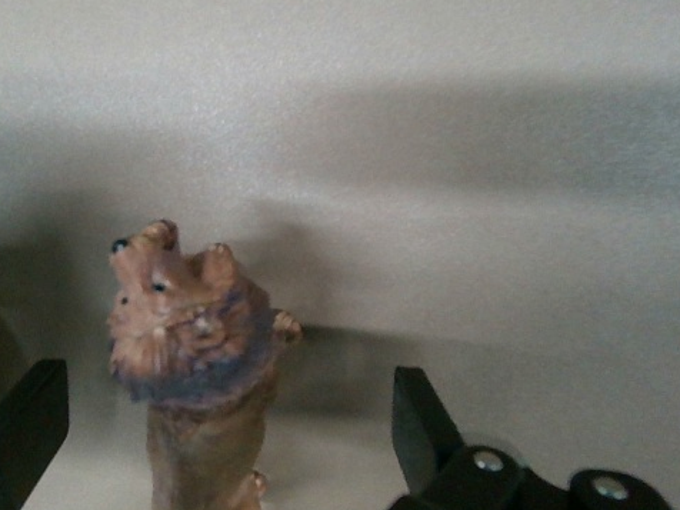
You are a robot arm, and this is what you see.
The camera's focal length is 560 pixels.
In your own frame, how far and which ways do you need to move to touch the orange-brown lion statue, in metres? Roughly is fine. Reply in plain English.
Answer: Move 0.00 meters to the left, 0.03 meters up and 0.06 meters back.
